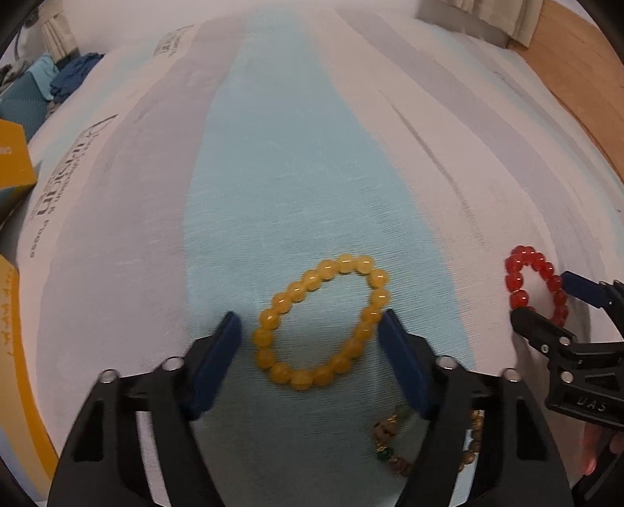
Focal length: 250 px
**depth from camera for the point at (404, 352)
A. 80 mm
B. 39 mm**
A

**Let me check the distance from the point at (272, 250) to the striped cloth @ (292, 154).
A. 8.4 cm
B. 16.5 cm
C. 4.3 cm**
A

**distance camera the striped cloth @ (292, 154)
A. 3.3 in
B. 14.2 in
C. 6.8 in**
C

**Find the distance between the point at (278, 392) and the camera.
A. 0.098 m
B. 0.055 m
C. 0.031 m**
A

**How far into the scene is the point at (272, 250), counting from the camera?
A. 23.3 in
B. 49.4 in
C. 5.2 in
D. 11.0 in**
C

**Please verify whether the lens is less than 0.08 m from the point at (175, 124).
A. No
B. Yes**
A

